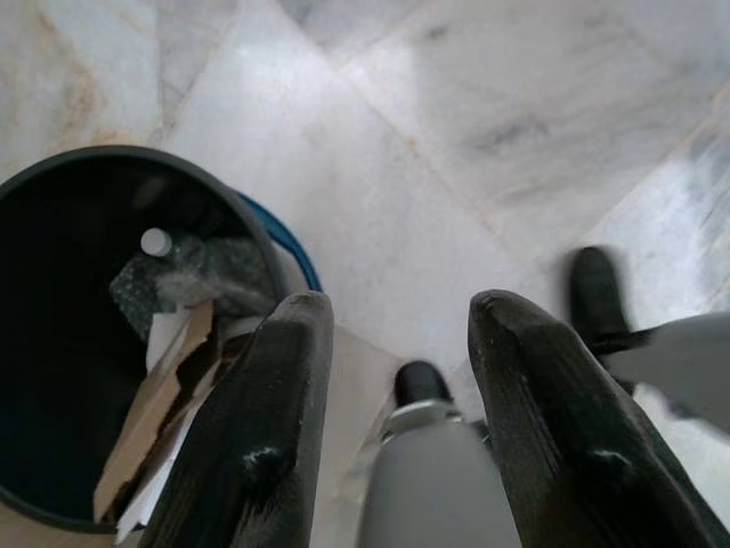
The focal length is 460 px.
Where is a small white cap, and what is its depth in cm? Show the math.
Pixel: (154, 241)
Opposite edges: (142, 237), (170, 247)
Size in pixels = √((170 - 142)² + (247 - 237)²) = 30 px
Real size ≈ 3.0 cm
Distance = focal length × real size / size in pixels = 460 × 3.0 / 30 = 46.0 cm
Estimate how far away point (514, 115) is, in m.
0.619
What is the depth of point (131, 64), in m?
0.656
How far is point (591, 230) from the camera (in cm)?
60.9
